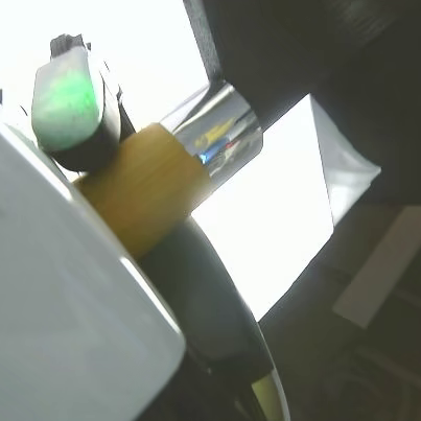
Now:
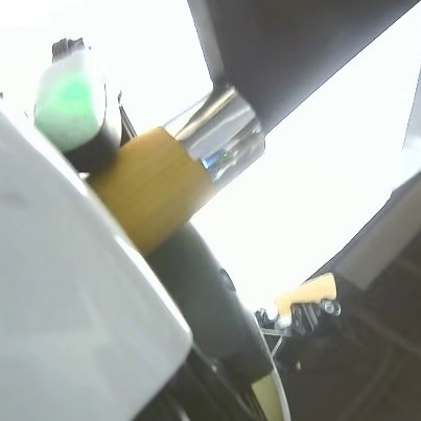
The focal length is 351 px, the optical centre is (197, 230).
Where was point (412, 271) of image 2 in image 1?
[412, 302]
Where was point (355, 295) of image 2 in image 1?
[358, 333]
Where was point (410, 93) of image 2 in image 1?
[311, 134]
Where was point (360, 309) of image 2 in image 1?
[366, 348]
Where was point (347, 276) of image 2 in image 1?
[346, 315]
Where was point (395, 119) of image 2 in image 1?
[305, 159]
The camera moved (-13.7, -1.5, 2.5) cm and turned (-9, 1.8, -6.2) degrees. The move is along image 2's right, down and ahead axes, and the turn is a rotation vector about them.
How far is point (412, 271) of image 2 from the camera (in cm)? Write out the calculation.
In image 1: (412, 302)
Lens distortion: too large to triangulate
Depth by eye ≈ 210.2 cm
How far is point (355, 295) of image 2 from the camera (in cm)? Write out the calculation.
In image 1: (358, 333)
Lens distortion: too large to triangulate
Depth by eye ≈ 213.3 cm
